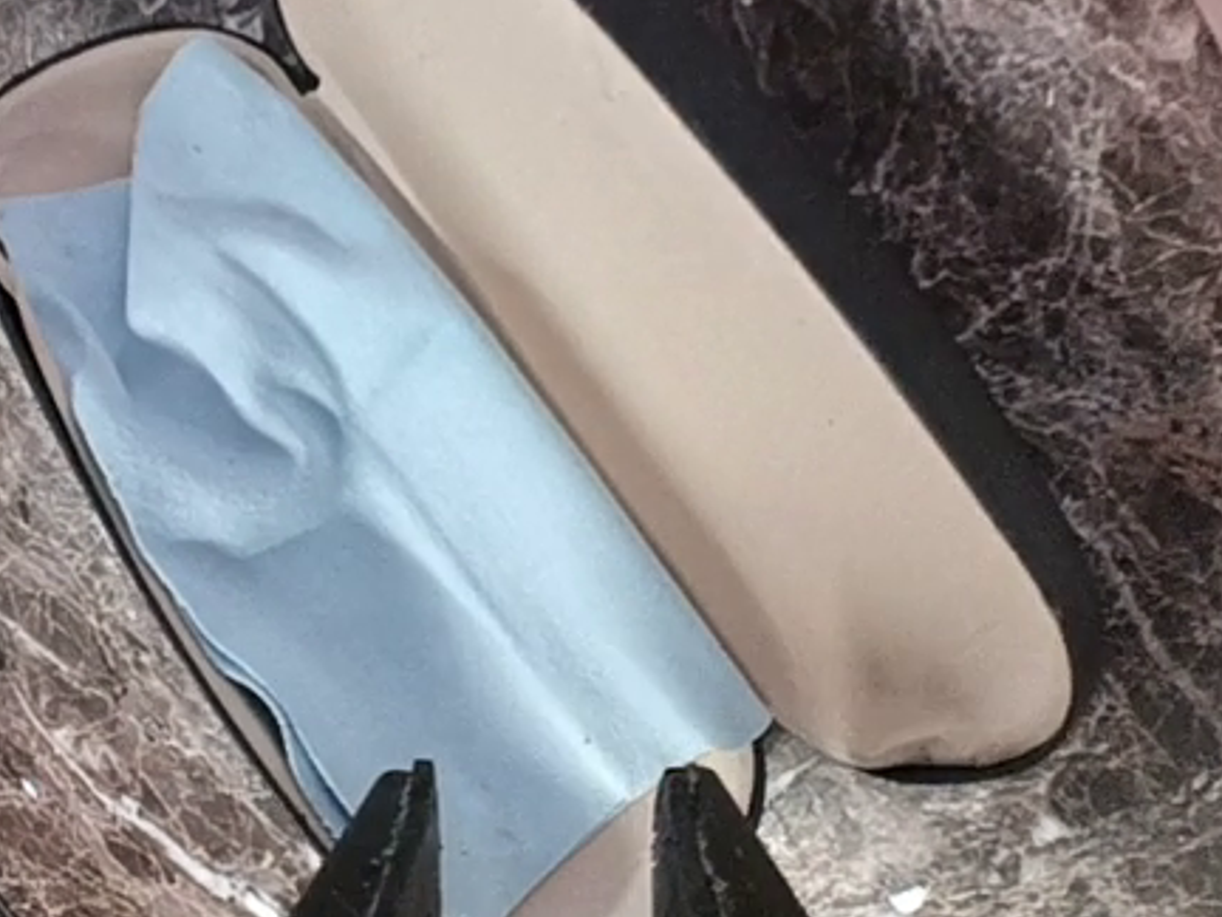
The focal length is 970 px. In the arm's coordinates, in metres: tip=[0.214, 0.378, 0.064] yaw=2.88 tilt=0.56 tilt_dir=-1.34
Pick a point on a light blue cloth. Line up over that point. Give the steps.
Light blue cloth: pixel (371, 516)
Spot straight below the gripper: (620, 702)
Gap right in the image ≈ -0.034 m
Gap up in the image ≈ 0.026 m
Image right, in the arm's axes = (cos(yaw), sin(yaw)) = (cos(2.88), sin(2.88)) = (-0.966, 0.259)
Image up, in the arm's axes = (-sin(yaw), cos(yaw)) = (-0.259, -0.966)
Move = gap right × image right + gap up × image up = -0.034 × (-0.966, 0.259) + 0.026 × (-0.259, -0.966) = (0.026, -0.034) m
Goal = tip + move = (0.214, 0.378) + (0.026, -0.034) = (0.240, 0.344) m
Length of the move = √(0.026² + (-0.034)²) = 0.043 m
Lined up before moving (within 0.02 m)? 0.043 ≥ 0.02, so no
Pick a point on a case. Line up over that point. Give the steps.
Case: pixel (748, 366)
Spot straight below the gripper: (620, 702)
Gap right in the image ≈ 0.019 m
Gap up in the image ≈ 0.048 m
Image right, in the arm's axes = (cos(yaw), sin(yaw)) = (cos(2.88), sin(2.88)) = (-0.966, 0.259)
Image up, in the arm's axes = (-sin(yaw), cos(yaw)) = (-0.259, -0.966)
Move = gap right × image right + gap up × image up = 0.019 × (-0.966, 0.259) + 0.048 × (-0.259, -0.966) = (-0.031, -0.041) m
Goal = tip + move = (0.214, 0.378) + (-0.031, -0.041) = (0.183, 0.337) m
Length of the move = √((-0.031)² + (-0.041)²) = 0.051 m
Lined up before moving (within 0.02 m)? 0.051 ≥ 0.02, so no
